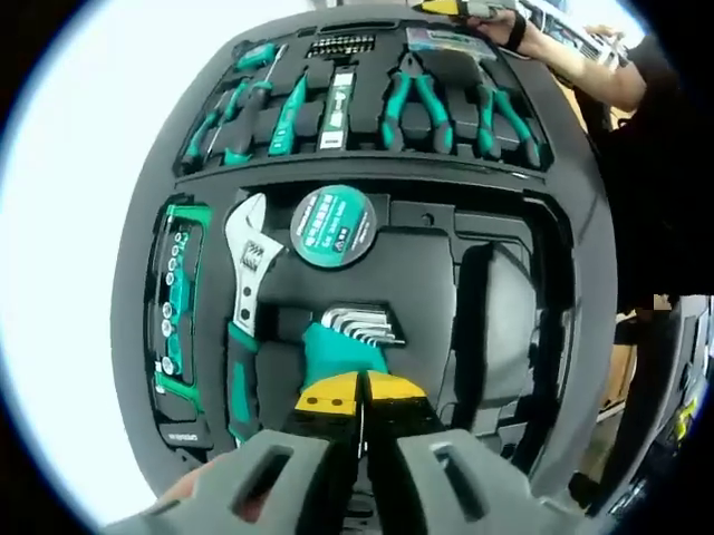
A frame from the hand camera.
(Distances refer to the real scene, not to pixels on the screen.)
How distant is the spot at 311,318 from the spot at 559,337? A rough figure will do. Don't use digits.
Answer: Seven inches.
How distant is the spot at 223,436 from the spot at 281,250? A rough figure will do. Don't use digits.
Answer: Six inches.
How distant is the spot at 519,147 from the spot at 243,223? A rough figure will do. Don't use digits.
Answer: Nine inches.
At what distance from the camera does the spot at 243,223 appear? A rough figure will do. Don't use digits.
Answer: Six inches.
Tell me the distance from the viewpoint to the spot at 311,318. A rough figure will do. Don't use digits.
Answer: Five inches.
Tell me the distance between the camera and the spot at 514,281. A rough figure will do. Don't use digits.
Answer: Five inches.
